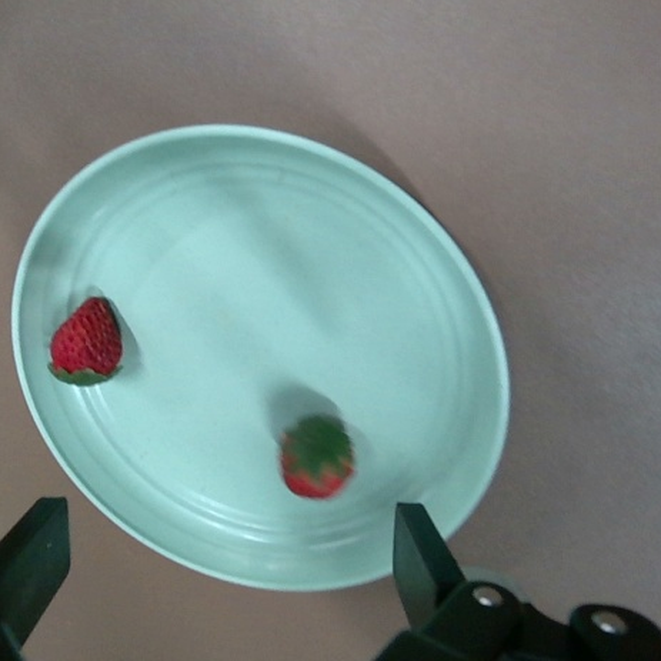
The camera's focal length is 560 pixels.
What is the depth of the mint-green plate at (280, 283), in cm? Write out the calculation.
Real size ~ 19.4 cm
Edges: (43, 213), (477, 502)
Apparent size = sqrt((477 - 43)**2 + (502 - 213)**2) = 521 px
Distance = focal length * real size / apparent size = 560 * 19.4 / 521 = 20.9 cm
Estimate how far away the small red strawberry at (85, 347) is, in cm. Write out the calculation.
Real size ~ 3.6 cm
Edges: (85, 300), (85, 384)
Apparent size = 384 - 300 = 84 px
Distance = focal length * real size / apparent size = 560 * 3.6 / 84 = 24.0 cm
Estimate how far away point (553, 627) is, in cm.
10.3
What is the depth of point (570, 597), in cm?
24.3
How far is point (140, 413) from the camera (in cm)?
26.1
